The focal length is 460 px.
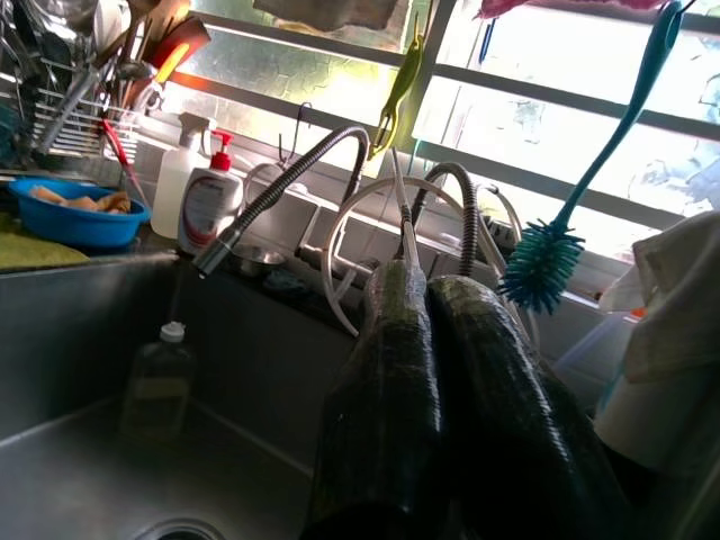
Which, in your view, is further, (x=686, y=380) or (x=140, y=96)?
(x=140, y=96)

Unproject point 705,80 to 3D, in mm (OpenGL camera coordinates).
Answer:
(385, 205, -493)

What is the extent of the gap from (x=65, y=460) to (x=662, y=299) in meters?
0.68

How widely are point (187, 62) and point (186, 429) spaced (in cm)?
60.9

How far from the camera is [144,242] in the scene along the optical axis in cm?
66.5

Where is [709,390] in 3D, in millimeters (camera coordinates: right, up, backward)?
(286, -104, -362)

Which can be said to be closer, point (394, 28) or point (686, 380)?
point (686, 380)

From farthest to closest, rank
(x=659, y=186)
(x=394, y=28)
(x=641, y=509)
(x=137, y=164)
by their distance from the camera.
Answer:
(x=137, y=164) → (x=394, y=28) → (x=659, y=186) → (x=641, y=509)

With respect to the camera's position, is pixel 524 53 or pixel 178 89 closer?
pixel 524 53

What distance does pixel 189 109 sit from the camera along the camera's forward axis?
2.535 feet

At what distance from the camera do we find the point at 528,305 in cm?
42.3

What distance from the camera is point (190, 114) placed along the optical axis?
0.71 metres

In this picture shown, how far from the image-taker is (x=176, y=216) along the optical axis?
27.92 inches

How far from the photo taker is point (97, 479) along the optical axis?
535 millimetres

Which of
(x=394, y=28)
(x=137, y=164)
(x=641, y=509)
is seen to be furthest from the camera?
(x=137, y=164)

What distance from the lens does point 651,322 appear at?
0.39m

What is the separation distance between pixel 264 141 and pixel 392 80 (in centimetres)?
22.4

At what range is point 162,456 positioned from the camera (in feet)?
1.96

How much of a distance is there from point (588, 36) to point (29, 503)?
0.83 metres

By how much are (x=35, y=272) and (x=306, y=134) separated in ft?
1.33

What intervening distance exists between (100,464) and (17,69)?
0.54m

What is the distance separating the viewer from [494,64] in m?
0.58

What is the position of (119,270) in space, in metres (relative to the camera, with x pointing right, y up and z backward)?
(-0.321, -0.008, -0.591)
